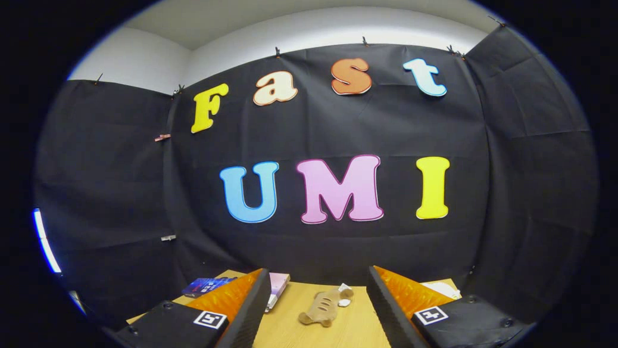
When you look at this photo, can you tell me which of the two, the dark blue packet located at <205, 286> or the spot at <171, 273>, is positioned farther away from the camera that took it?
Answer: The spot at <171, 273>
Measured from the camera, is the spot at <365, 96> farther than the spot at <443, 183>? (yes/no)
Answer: Yes
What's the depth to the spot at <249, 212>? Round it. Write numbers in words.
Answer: Ninety-one centimetres
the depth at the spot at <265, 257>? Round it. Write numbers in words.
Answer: Eighty-nine centimetres
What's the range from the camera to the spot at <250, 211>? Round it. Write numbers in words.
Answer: Ninety-one centimetres
